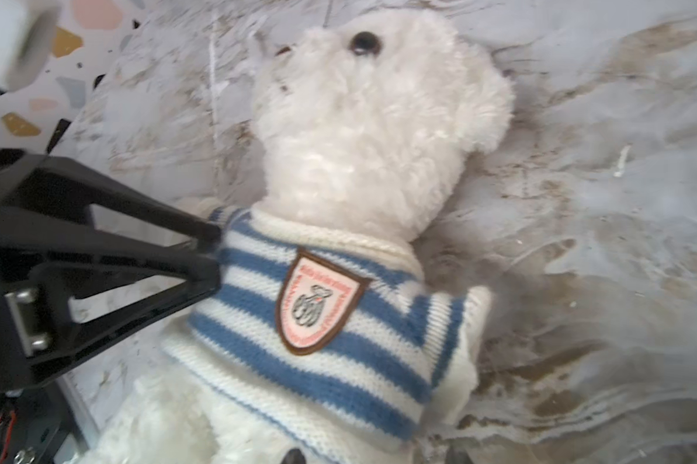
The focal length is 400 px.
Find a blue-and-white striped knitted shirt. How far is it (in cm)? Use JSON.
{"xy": [350, 397], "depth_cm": 13.5}
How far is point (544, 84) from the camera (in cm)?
24.2
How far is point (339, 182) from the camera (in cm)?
17.7
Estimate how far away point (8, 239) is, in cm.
13.2
